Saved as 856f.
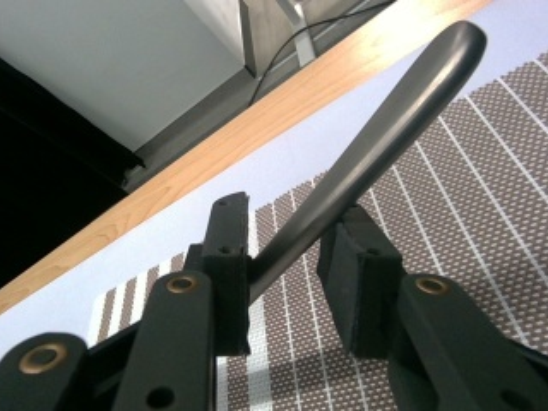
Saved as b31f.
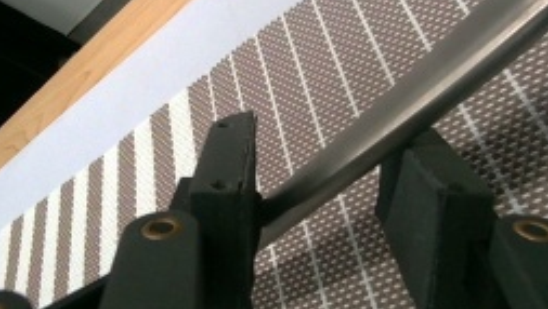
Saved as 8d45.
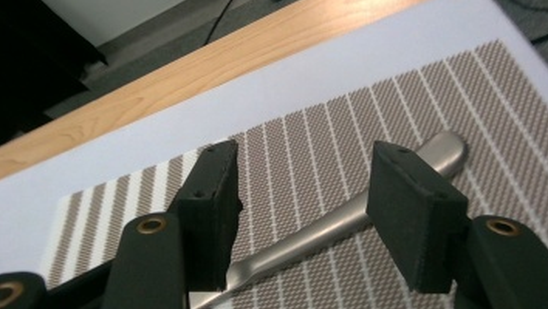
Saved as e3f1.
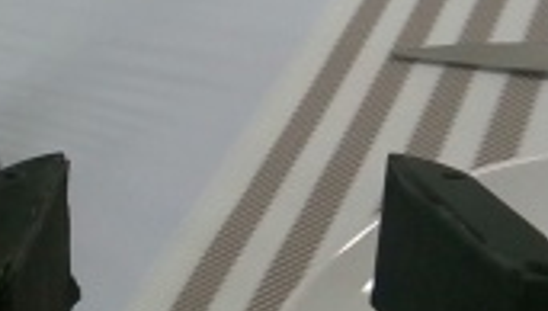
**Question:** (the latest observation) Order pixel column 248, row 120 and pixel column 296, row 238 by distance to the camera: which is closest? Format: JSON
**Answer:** {"value": "pixel column 296, row 238"}

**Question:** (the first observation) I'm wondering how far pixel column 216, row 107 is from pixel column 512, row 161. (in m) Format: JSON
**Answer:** {"value_m": 1.74}

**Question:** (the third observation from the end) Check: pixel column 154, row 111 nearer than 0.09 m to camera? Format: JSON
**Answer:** {"value": false}

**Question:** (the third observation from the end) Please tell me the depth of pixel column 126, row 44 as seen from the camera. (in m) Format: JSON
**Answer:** {"value_m": 0.29}

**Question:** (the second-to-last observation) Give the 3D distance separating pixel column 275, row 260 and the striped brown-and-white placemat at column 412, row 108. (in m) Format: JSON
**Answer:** {"value_m": 0.10}

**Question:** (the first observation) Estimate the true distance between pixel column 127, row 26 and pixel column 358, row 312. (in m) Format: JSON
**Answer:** {"value_m": 1.72}

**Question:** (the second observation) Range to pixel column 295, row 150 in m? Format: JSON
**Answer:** {"value_m": 0.15}

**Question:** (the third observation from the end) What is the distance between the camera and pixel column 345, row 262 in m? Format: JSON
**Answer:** {"value_m": 0.12}

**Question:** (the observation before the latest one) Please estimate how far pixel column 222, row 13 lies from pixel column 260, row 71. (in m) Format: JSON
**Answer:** {"value_m": 1.44}

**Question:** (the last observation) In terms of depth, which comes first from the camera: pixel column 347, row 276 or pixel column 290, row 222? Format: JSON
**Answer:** {"value": "pixel column 347, row 276"}

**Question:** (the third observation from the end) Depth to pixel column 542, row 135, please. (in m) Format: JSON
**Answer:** {"value_m": 0.10}

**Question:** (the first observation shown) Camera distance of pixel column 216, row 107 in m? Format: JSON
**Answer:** {"value_m": 1.77}

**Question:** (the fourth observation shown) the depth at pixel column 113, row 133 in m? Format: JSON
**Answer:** {"value_m": 0.29}

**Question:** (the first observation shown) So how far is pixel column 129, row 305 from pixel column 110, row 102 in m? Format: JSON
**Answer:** {"value_m": 1.72}

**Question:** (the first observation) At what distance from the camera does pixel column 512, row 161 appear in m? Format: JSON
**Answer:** {"value_m": 0.14}

